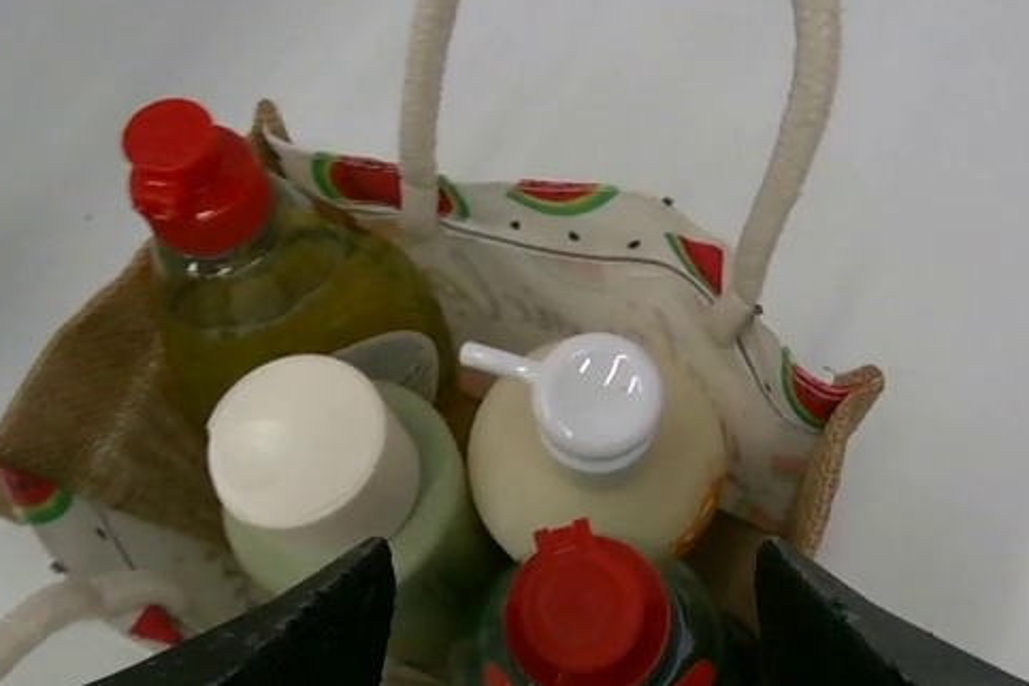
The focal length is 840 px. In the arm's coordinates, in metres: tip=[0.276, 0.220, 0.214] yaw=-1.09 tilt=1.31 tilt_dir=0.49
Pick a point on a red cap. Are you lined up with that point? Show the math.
Red cap: at (589, 627)
Spot straight below the gripper: (571, 554)
Offset right in the picture: about 0.004 m
Offset up in the picture: about -0.014 m
Picture right, in the arm's axes = (cos(yaw), sin(yaw)) = (cos(-1.09), sin(-1.09)) = (0.462, -0.887)
Picture up, in the arm's axes = (-sin(yaw), cos(yaw)) = (0.887, 0.462)
Move = offset right * picture right + offset up * picture up = 0.004 * (0.462, -0.887) + (-0.014) * (0.887, 0.462) = (-0.011, -0.010) m
Target = tip + move = (0.276, 0.220) + (-0.011, -0.010) = (0.265, 0.210) m
Length of the move = sqrt((-0.011)^2 + (-0.010)^2) = 0.015 m
Lined up (within 0.02 m)? 0.015 < 0.02, so yes
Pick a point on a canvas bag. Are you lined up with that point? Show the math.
Canvas bag: at (99, 388)
Spot straight below the gripper: (571, 554)
Offset right in the picture: about -0.134 m
Offset up in the picture: about 0.064 m
Picture right, in the arm's axes = (cos(yaw), sin(yaw)) = (cos(-1.09), sin(-1.09)) = (0.462, -0.887)
Picture up, in the arm's axes = (-sin(yaw), cos(yaw)) = (0.887, 0.462)
Move = offset right * picture right + offset up * picture up = -0.134 * (0.462, -0.887) + 0.064 * (0.887, 0.462) = (-0.005, 0.148) m
Target = tip + move = (0.276, 0.220) + (-0.005, 0.148) = (0.271, 0.368) m
Length of the move = sqrt((-0.005)^2 + 0.148^2) = 0.148 m
Lined up (within 0.02 m)? 0.148 >= 0.02, so no
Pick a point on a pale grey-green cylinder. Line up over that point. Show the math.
Pale grey-green cylinder: at (312, 446)
Spot straight below the gripper: (571, 554)
Offset right in the picture: about -0.066 m
Offset up in the picture: about 0.040 m
Picture right, in the arm's axes = (cos(yaw), sin(yaw)) = (cos(-1.09), sin(-1.09)) = (0.462, -0.887)
Picture up, in the arm's axes = (-sin(yaw), cos(yaw)) = (0.887, 0.462)
Move = offset right * picture right + offset up * picture up = -0.066 * (0.462, -0.887) + 0.040 * (0.887, 0.462) = (0.005, 0.077) m
Target = tip + move = (0.276, 0.220) + (0.005, 0.077) = (0.281, 0.297) m
Length of the move = sqrt(0.005^2 + 0.077^2) = 0.077 m
Lined up before the move (within 0.02 m)? 0.077 >= 0.02, so no
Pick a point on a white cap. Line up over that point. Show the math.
White cap: at (597, 435)
Spot straight below the gripper: (571, 554)
Offset right in the picture: about 0.005 m
Offset up in the picture: about 0.037 m
Picture right, in the arm's axes = (cos(yaw), sin(yaw)) = (cos(-1.09), sin(-1.09)) = (0.462, -0.887)
Picture up, in the arm's axes = (-sin(yaw), cos(yaw)) = (0.887, 0.462)
Move = offset right * picture right + offset up * picture up = 0.005 * (0.462, -0.887) + 0.037 * (0.887, 0.462) = (0.035, 0.013) m
Target = tip + move = (0.276, 0.220) + (0.035, 0.013) = (0.311, 0.233) m
Length of the move = sqrt(0.035^2 + 0.013^2) = 0.037 m
Lined up before the move (within 0.02 m)? 0.037 >= 0.02, so no
